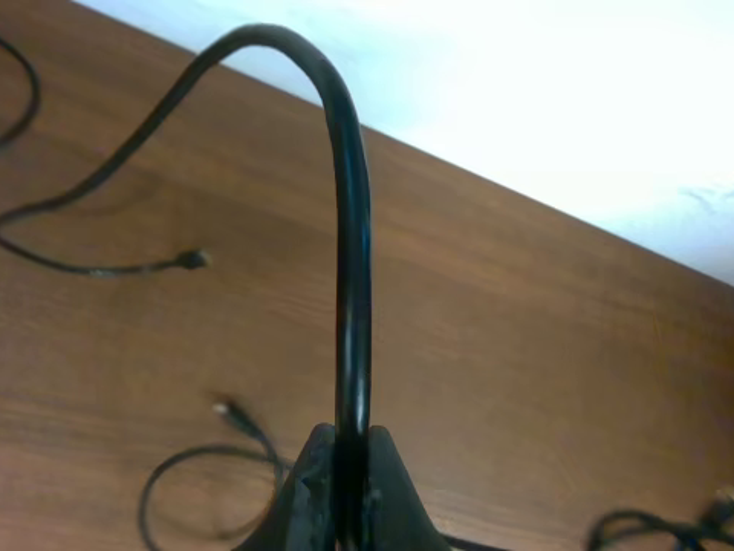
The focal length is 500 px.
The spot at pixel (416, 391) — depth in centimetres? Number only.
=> 55.4
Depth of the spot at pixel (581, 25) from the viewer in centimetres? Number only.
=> 42.0
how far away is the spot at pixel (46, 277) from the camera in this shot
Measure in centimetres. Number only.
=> 44.8
